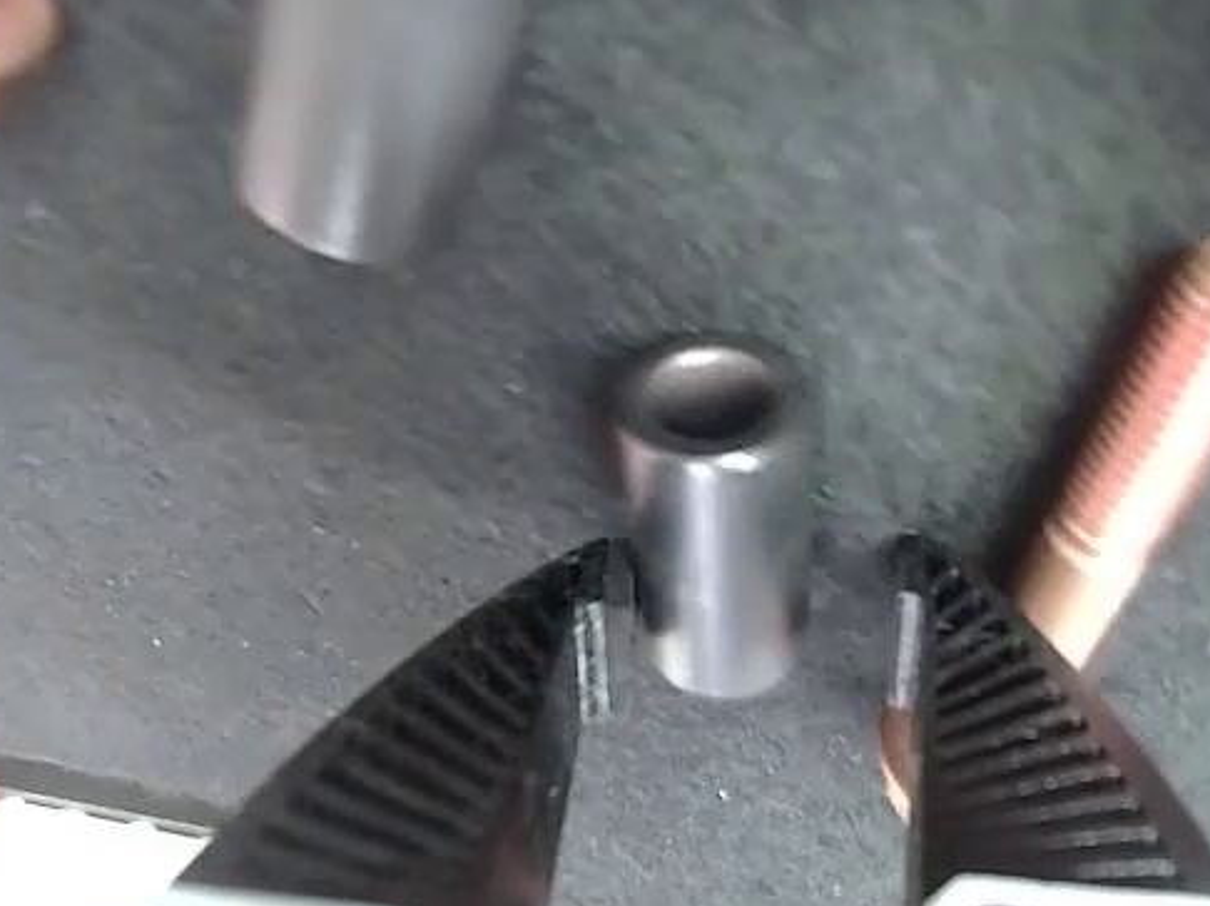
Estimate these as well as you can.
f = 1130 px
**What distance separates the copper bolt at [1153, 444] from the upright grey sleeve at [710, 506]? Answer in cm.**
4 centimetres.

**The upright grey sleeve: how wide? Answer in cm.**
2 centimetres.

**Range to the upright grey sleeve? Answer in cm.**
11 centimetres.

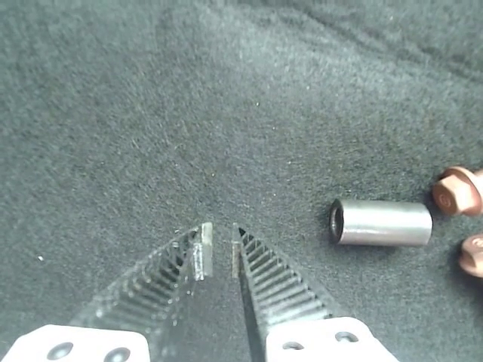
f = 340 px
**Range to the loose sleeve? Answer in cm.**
12 centimetres.

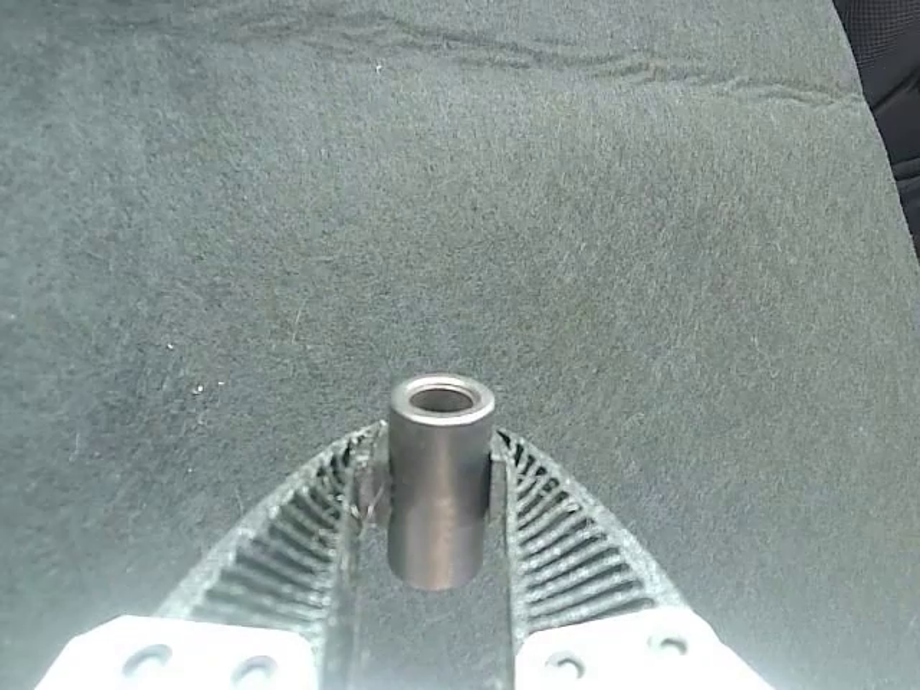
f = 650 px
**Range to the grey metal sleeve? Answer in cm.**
12 centimetres.

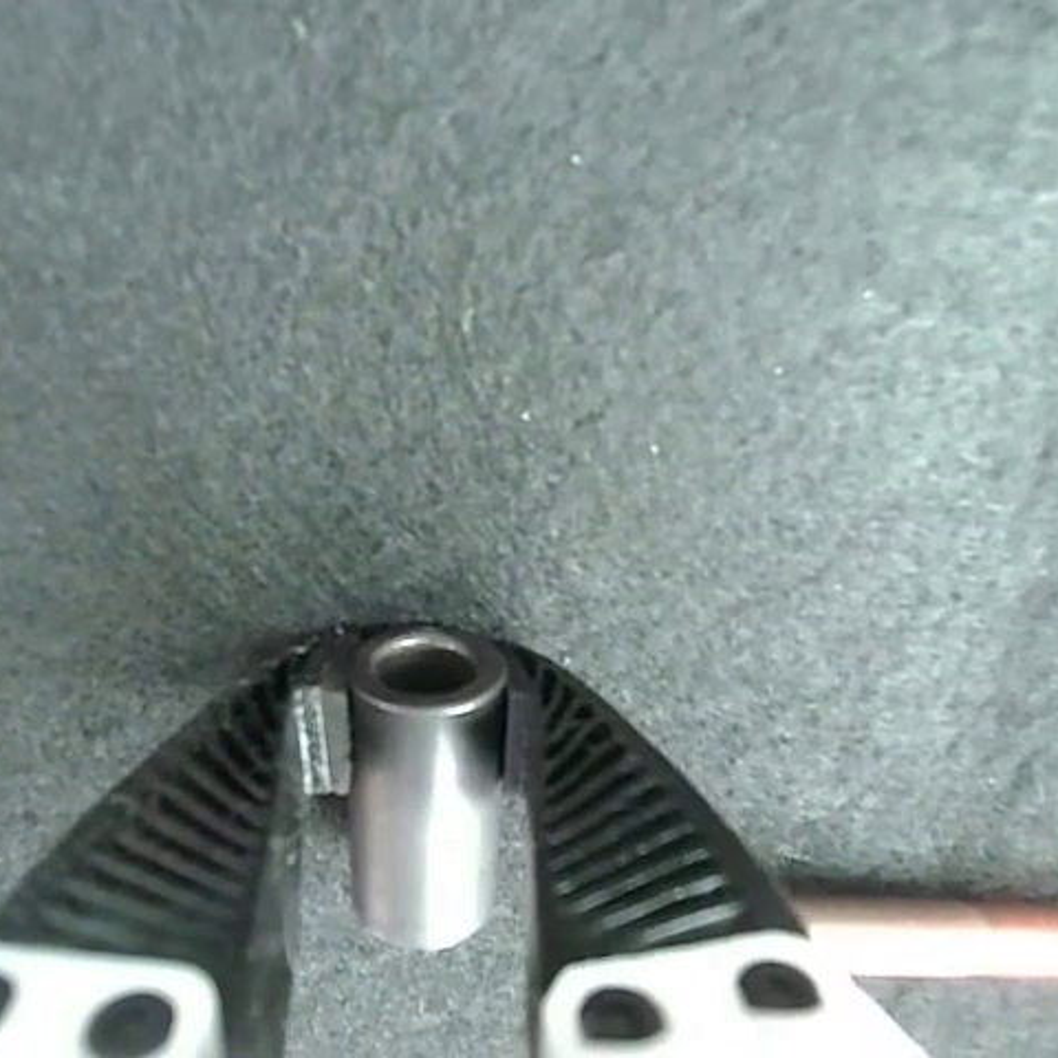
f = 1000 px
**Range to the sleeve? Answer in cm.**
12 centimetres.

